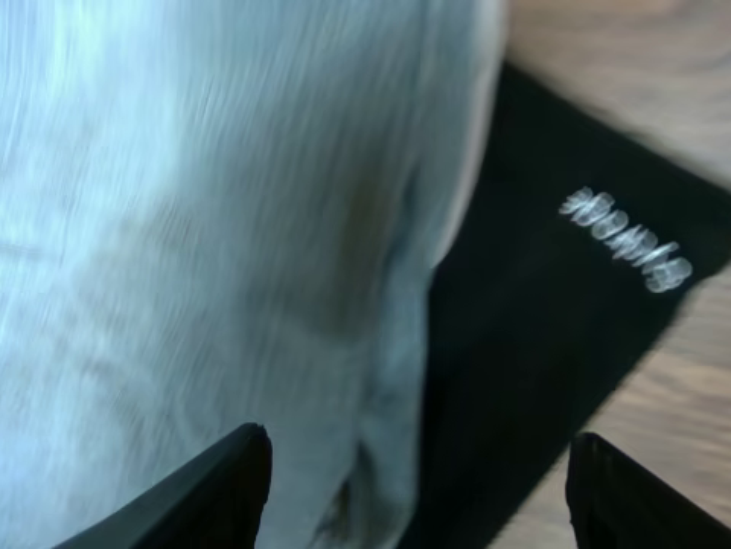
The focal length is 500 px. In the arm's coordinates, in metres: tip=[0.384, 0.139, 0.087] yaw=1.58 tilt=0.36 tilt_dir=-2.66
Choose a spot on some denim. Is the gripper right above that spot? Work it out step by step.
Denim: at (198, 151)
Going straight down, the gripper lands at: (457, 342)
Gap right in the picture ~ -0.070 m
Gap up in the picture ~ 0.062 m
Picture right, in the arm's axes = (cos(yaw), sin(yaw)) = (cos(1.58), sin(1.58)) = (-0.009, 1.000)
Picture up, in the arm's axes = (-sin(yaw), cos(yaw)) = (-1.000, -0.009)
Move = gap right * picture right + gap up * picture up = -0.070 * (-0.009, 1.000) + 0.062 * (-1.000, -0.009) = (-0.061, -0.071) m
Target = tip + move = (0.384, 0.139) + (-0.061, -0.071) = (0.323, 0.068) m
Length of the move = sqrt((-0.061)**2 + (-0.071)**2) = 0.094 m
Lined up (within 0.02 m)? 0.094 >= 0.02, so no
